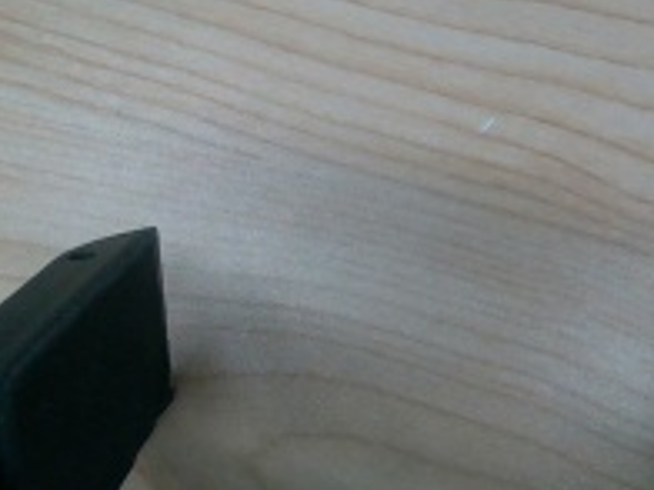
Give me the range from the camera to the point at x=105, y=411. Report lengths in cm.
8 cm

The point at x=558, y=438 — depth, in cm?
10 cm

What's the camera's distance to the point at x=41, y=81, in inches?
5 in

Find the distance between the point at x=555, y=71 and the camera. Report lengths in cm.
12 cm

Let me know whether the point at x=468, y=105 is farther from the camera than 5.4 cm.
Yes

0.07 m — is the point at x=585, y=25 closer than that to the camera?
No

